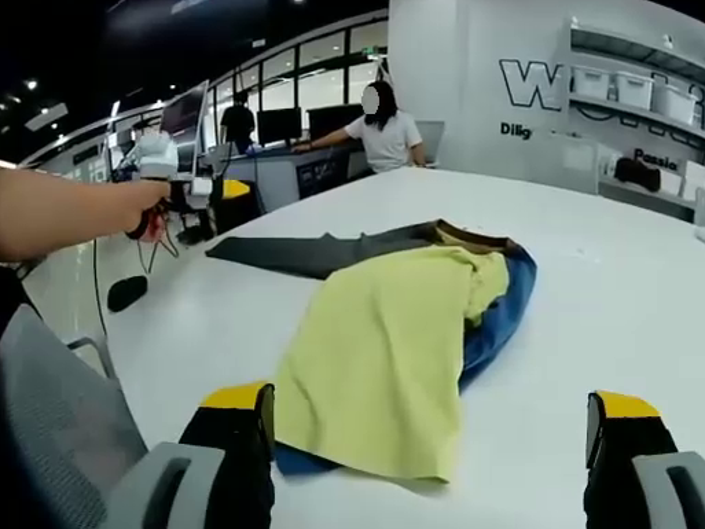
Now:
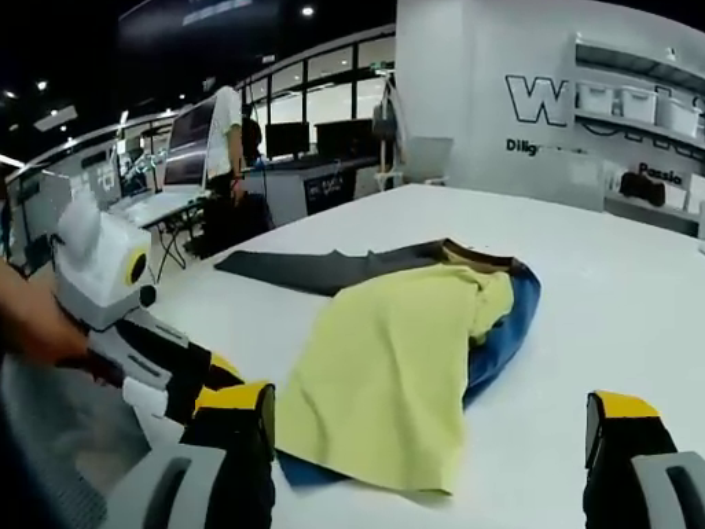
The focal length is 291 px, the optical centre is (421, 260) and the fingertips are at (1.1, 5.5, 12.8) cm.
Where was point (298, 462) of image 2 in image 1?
[290, 451]
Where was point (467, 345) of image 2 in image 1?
[463, 327]
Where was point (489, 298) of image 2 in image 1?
[484, 279]
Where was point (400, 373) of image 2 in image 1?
[394, 356]
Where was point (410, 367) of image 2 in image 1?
[404, 350]
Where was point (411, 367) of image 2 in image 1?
[406, 350]
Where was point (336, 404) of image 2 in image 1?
[328, 389]
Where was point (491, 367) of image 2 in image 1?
[487, 349]
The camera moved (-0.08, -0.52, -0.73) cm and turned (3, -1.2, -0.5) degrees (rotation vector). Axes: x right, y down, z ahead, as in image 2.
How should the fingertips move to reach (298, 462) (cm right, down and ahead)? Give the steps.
Same point in image 1: (290, 451)
Lens distortion: too large to triangulate
Depth by eye ≈ 17.1 cm
Right of the camera ≈ -9.6 cm
Down from the camera ≈ 15.7 cm
From the fingertips = (right, down, depth) - fingertips = (-9.6, 15.7, 17.1) - (1.1, 5.5, 12.8) = (-10.7, 10.2, 4.3) cm
Between the fingers? no
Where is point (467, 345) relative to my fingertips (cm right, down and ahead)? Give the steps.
Same point in image 1: (463, 327)
Lens distortion: small
With the camera's turn undone = (463, 327) rotated by (-3, 1.2, 0.5) degrees = (469, 344)
Shift in x = 469 - 467 = 2 px, too small to triangulate
Depth by eye ≈ 28.4 cm
Right of the camera ≈ 4.7 cm
Down from the camera ≈ 8.6 cm
From the fingertips = (right, down, depth) - fingertips = (4.7, 8.6, 28.4) - (1.1, 5.5, 12.8) = (3.6, 3.1, 15.6) cm
Between the fingers? no
